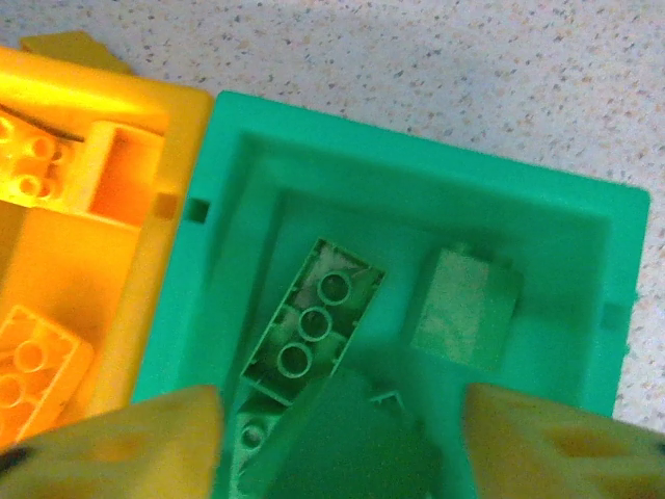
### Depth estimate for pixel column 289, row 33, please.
~198 millimeters

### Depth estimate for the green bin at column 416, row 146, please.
~110 millimeters

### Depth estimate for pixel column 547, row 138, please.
~186 millimeters

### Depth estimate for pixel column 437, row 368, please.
~177 millimeters

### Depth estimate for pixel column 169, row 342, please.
~106 millimeters

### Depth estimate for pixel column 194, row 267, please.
~107 millimeters

